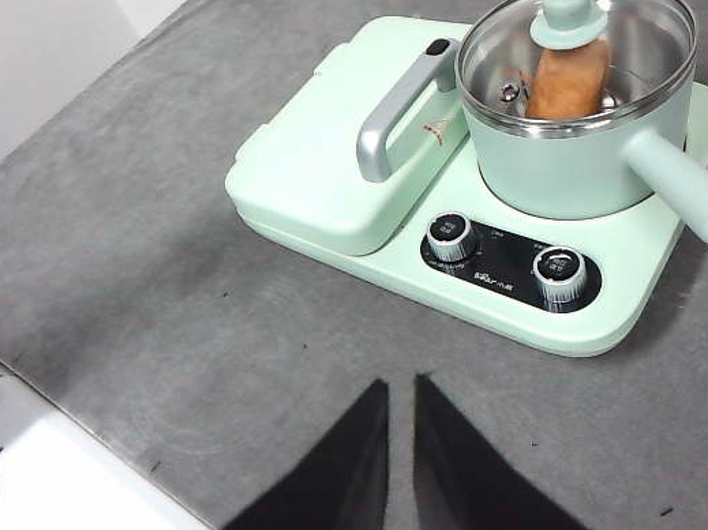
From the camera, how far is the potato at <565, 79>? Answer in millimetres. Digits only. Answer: 394
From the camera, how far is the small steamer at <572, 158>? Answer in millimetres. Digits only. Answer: 378
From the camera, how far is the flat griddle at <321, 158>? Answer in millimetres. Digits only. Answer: 507
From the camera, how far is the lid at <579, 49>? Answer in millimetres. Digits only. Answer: 384
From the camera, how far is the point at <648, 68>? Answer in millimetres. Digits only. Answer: 408
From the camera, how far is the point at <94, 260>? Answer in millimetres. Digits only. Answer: 664
